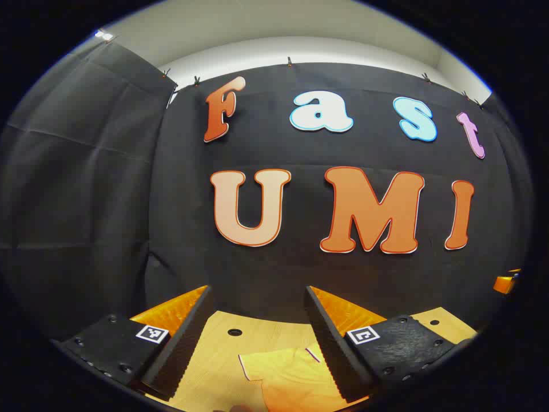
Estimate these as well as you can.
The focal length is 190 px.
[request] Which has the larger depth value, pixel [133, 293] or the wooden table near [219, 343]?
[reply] pixel [133, 293]
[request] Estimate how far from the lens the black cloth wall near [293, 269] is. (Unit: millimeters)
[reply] approximately 640 mm
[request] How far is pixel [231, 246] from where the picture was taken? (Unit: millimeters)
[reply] approximately 697 mm
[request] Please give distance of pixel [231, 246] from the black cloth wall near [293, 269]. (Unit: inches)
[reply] approximately 10.4 in
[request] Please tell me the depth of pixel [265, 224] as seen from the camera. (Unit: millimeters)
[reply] approximately 667 mm
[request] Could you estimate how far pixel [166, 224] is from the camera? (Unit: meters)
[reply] approximately 0.692 m
